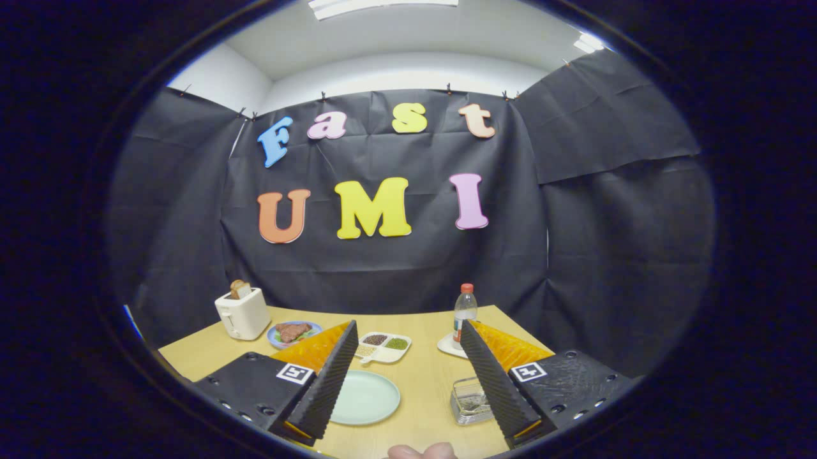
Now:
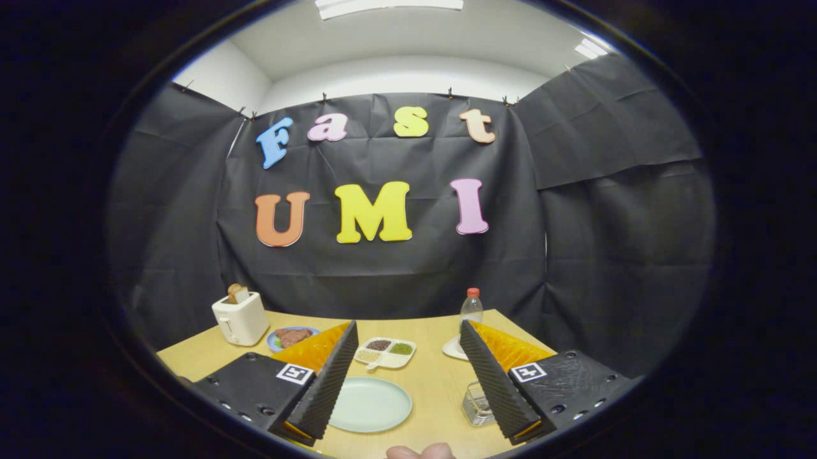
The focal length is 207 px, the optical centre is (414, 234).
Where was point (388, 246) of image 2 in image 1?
[387, 241]
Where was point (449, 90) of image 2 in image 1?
[448, 86]
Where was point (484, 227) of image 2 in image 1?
[483, 222]
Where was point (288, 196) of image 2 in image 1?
[290, 194]
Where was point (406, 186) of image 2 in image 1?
[405, 182]
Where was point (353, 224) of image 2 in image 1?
[353, 220]
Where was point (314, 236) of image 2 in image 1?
[316, 232]
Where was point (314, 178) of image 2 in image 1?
[314, 175]
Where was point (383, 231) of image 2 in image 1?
[382, 227]
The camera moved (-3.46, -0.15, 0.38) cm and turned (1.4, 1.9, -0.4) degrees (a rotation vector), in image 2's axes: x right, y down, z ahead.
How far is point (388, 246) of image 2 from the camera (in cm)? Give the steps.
Same point in image 1: (387, 241)
Lens distortion: small
Without the rotation = (387, 241) rotated by (-1.4, -1.9, 0.4) degrees = (380, 246)
Disparity in x = 380 − 388 = -8 px, too small to triangulate
Depth by eye ≈ 91.2 cm
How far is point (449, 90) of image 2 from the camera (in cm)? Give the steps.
Same point in image 1: (448, 86)
Lens distortion: too large to triangulate
Depth by eye ≈ 96.2 cm
